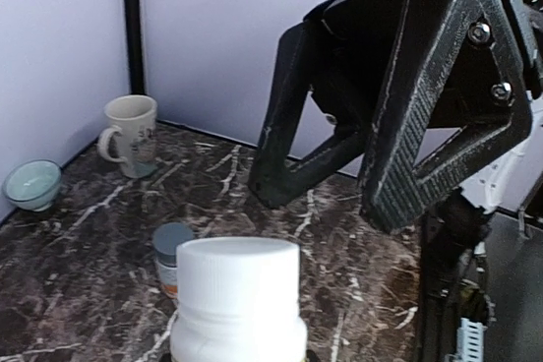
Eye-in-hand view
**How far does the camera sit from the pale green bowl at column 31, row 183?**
About 0.56 m

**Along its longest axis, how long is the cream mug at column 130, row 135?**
About 0.15 m

